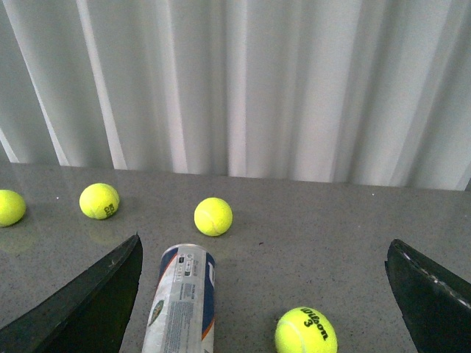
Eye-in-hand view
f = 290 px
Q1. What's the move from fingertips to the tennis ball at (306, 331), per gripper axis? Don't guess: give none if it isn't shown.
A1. Should be 66 millimeters to the right, 221 millimeters down and 110 millimeters forward.

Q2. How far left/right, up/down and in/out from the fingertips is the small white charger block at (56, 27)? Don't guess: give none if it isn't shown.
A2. none

